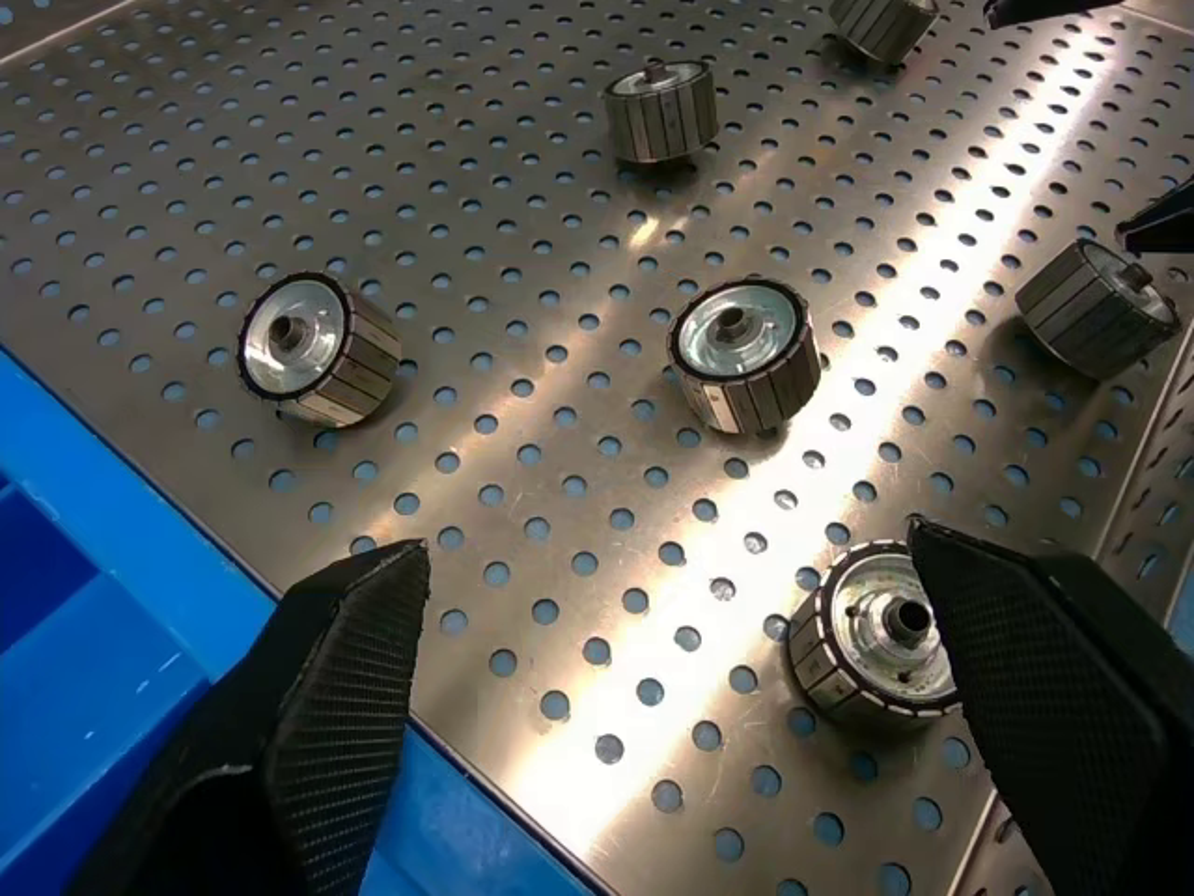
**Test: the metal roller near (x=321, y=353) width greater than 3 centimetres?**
yes

